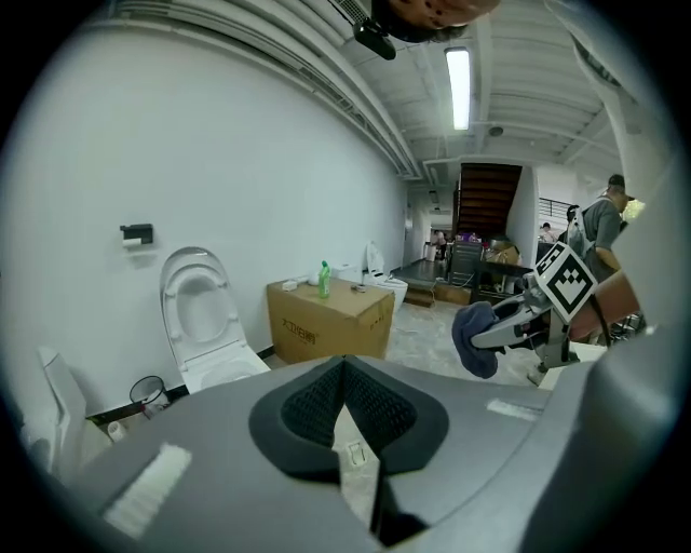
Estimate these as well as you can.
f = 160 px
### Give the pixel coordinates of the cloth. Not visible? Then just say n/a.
(464, 325)

